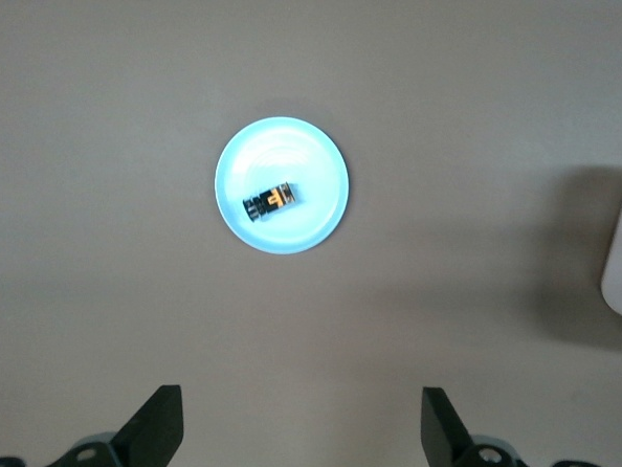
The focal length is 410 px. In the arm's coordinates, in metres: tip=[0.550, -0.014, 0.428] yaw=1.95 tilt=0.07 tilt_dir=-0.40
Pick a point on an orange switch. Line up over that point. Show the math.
Orange switch: pixel (271, 201)
Where the gripper would land: (334, 258)
Offset right in the picture ≈ -0.081 m
Offset up in the picture ≈ 0.083 m
Picture right, in the arm's axes = (cos(yaw), sin(yaw)) = (cos(1.95), sin(1.95)) = (-0.370, 0.929)
Picture up, in the arm's axes = (-sin(yaw), cos(yaw)) = (-0.929, -0.370)
Move = offset right · picture right + offset up · picture up = -0.081 · (-0.370, 0.929) + 0.083 · (-0.929, -0.370) = (-0.047, -0.106) m
New position = tip + move = (0.550, -0.014) + (-0.047, -0.106) = (0.503, -0.120) m
Length of the move = √((-0.047)² + (-0.106)²) = 0.116 m
Lined up already (within 0.02 m)? 0.116 ≥ 0.02, so no
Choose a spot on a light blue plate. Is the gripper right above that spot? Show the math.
Light blue plate: pixel (304, 157)
Where the gripper would land: (334, 258)
Offset right in the picture ≈ -0.039 m
Offset up in the picture ≈ 0.143 m
Picture right, in the arm's axes = (cos(yaw), sin(yaw)) = (cos(1.95), sin(1.95)) = (-0.370, 0.929)
Picture up, in the arm's axes = (-sin(yaw), cos(yaw)) = (-0.929, -0.370)
Move = offset right · picture right + offset up · picture up = -0.039 · (-0.370, 0.929) + 0.143 · (-0.929, -0.370) = (-0.118, -0.089) m
New position = tip + move = (0.550, -0.014) + (-0.118, -0.089) = (0.432, -0.103) m
Length of the move = √((-0.118)² + (-0.089)²) = 0.148 m
Lined up (within 0.02 m)? 0.148 ≥ 0.02, so no
